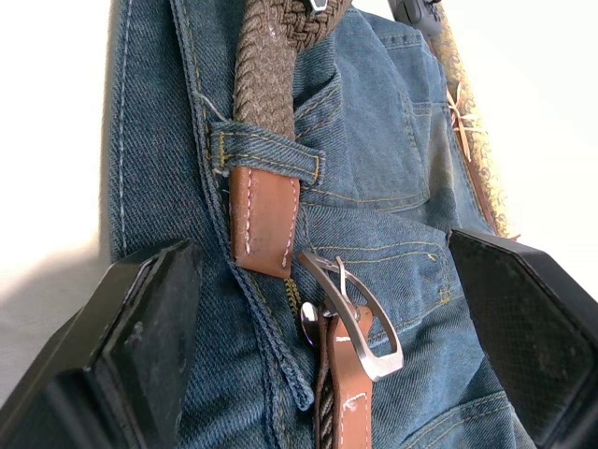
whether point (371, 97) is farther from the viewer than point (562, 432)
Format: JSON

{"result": true}

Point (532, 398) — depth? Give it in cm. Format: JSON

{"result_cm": 6.8}

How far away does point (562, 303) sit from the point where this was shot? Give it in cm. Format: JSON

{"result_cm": 6.2}

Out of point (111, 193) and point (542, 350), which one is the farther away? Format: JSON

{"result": "point (111, 193)"}

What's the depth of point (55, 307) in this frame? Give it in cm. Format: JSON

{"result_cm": 8.1}

